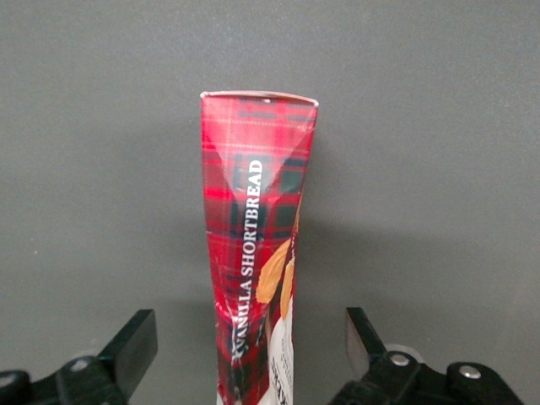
1. Estimate the distance from the camera to point [524, 135].
21.3 cm.
2. distance from camera to point [112, 24]?
20.2 cm.
3. What's the range from the camera to point [457, 252]?
23.0 cm.
4. what is distance of point [65, 361] to the camera
25.2 cm.
5. Checking: how far is point [182, 232] from my camera right now?
22.9 cm.
